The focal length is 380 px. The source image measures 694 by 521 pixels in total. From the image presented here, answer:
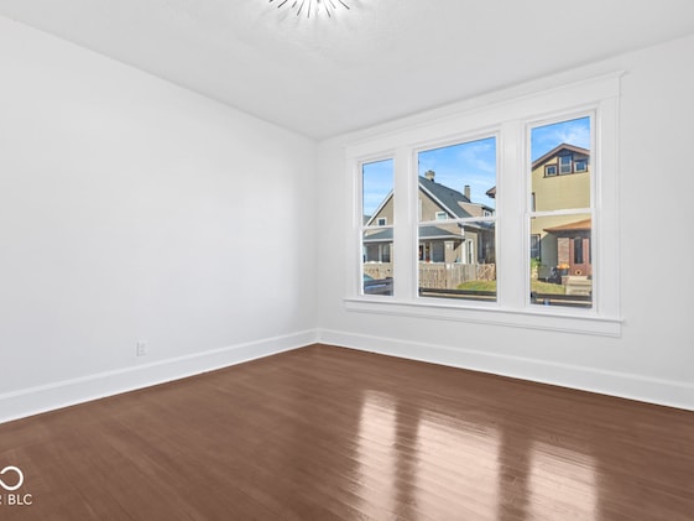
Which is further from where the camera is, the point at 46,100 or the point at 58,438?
the point at 46,100

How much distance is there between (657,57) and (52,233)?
4.98 metres

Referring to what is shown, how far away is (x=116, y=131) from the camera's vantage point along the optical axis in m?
3.27

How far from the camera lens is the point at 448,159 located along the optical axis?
4.41m

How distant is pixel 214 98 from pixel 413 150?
2335 millimetres

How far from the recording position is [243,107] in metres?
4.24

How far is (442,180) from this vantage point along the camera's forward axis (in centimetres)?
447

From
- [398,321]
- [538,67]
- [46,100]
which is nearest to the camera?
[46,100]

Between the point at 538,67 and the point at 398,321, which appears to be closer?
the point at 538,67

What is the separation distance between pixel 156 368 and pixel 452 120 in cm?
397

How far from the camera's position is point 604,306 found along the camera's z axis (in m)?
3.34

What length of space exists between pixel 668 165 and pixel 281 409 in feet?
11.8

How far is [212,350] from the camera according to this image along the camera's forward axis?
3.99 meters

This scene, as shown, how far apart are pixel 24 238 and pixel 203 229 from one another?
150cm

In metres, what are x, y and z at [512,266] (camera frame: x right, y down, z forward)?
(1.67, 0.06, 3.86)

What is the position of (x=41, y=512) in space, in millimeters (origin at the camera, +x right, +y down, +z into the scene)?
(-1398, 1154, 1697)

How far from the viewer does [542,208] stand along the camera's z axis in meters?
3.74

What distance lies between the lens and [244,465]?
6.89 ft

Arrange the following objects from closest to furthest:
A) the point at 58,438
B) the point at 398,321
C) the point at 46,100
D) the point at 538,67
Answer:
the point at 58,438
the point at 46,100
the point at 538,67
the point at 398,321

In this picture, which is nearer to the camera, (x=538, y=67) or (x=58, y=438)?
(x=58, y=438)

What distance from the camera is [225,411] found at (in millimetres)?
2874

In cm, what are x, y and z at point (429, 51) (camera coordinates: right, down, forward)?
(68, -173, 315)

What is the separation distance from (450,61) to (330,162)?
2340mm
